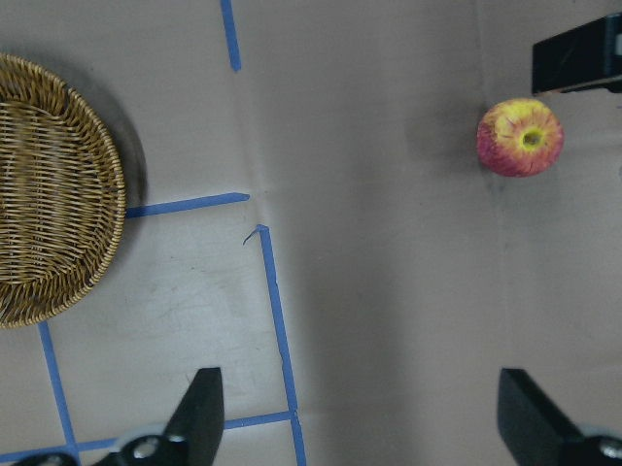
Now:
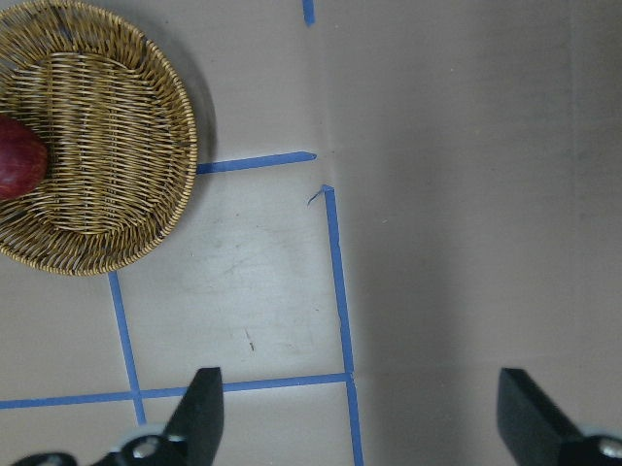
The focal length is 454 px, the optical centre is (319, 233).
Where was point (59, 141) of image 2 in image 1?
out of view
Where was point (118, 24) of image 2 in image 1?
[38, 73]
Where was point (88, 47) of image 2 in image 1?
[10, 94]
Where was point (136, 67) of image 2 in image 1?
[60, 114]
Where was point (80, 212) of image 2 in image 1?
[5, 261]
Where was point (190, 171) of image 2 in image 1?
[119, 217]
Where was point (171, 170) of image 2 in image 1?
[100, 215]
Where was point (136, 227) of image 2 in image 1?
[65, 275]
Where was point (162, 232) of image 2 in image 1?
[91, 280]
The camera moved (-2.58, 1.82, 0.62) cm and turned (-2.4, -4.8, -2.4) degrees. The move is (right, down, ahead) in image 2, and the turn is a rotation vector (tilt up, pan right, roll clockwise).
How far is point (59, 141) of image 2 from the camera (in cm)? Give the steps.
Same point in image 1: out of view, so can't triangulate
Depth by eye ~ 44.1 cm
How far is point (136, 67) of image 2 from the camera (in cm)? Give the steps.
Same point in image 1: (60, 114)
Lens distortion: small
Corrected for the turn = (60, 114) rotated by (2.4, 4.8, 2.4) degrees = (111, 89)
Disparity in x = 111 - 136 = -25 px
Pixels from centre = 111 - 319 = -208 px
Depth = (focal length * move right - pixels from centre * move ahead) / disparity = (454 * (-2.58) - (-208) * 0.62) / (-25) = (-1171.32 - (-128.96)) / (-25) = -1042.36 / (-25) = 41.7 cm
